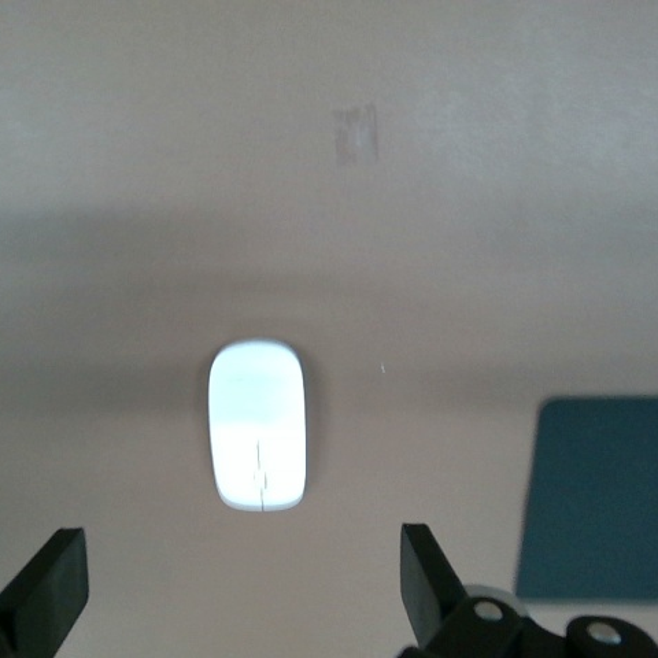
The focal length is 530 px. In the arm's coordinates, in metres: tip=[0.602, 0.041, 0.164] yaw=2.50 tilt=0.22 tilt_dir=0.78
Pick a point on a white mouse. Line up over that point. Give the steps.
White mouse: pixel (255, 377)
Where the gripper would land: (271, 357)
Error right in the picture ≈ -0.009 m
Error up in the picture ≈ -0.013 m
Picture right, in the arm's axes = (cos(yaw), sin(yaw)) = (cos(2.50), sin(2.50)) = (-0.801, 0.598)
Picture up, in the arm's axes = (-sin(yaw), cos(yaw)) = (-0.598, -0.801)
Move = error right × picture right + error up × picture up = -0.009 × (-0.801, 0.598) + (-0.013) × (-0.598, -0.801) = (0.015, 0.005) m
New position = tip + move = (0.602, 0.041) + (0.015, 0.005) = (0.617, 0.046) m
Length of the move = √(0.015² + 0.005²) = 0.016 m
Lined up before moving (within 0.02 m)? 0.016 < 0.02, so yes
